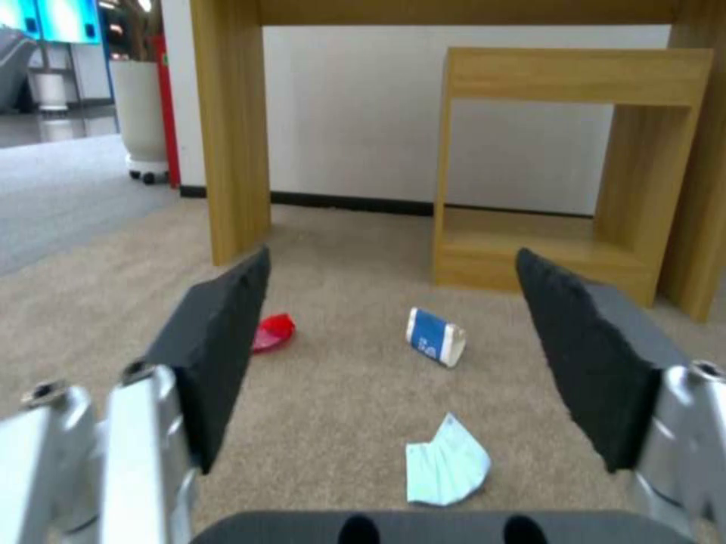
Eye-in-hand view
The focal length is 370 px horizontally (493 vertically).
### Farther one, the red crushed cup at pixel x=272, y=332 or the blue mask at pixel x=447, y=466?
Looks like the red crushed cup.

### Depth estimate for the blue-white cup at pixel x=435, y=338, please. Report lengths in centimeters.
Somewhere near 75.5 centimeters.

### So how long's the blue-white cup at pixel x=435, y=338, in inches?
Best guess, 5.0 inches.

